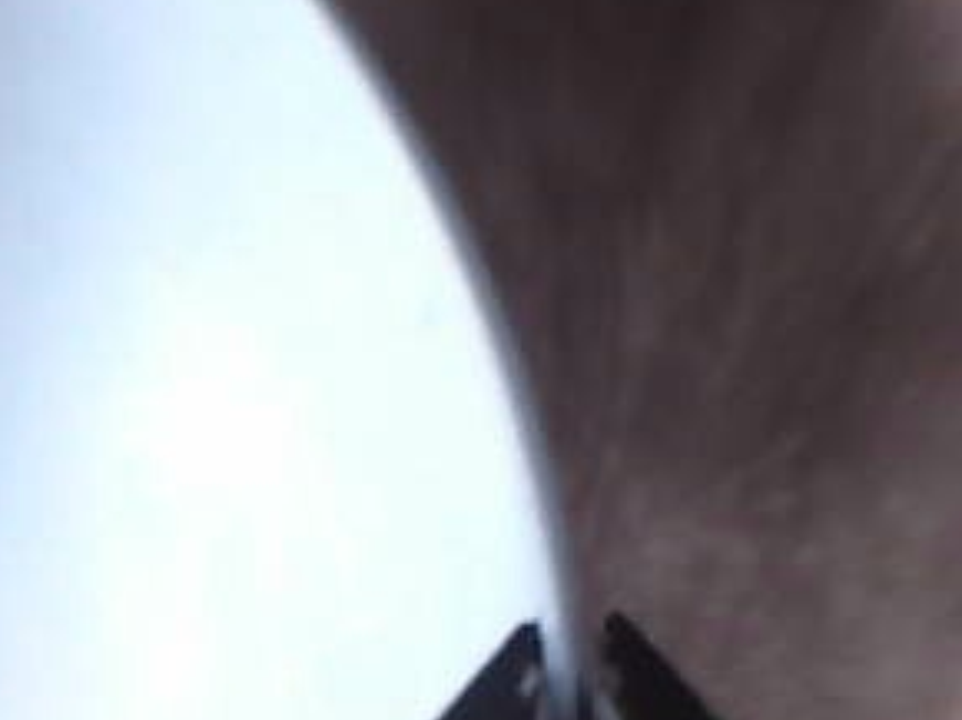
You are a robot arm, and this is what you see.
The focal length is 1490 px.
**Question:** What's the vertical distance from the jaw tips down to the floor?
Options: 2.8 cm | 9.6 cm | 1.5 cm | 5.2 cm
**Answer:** 5.2 cm

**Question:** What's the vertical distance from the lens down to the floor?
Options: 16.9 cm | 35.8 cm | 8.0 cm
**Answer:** 16.9 cm

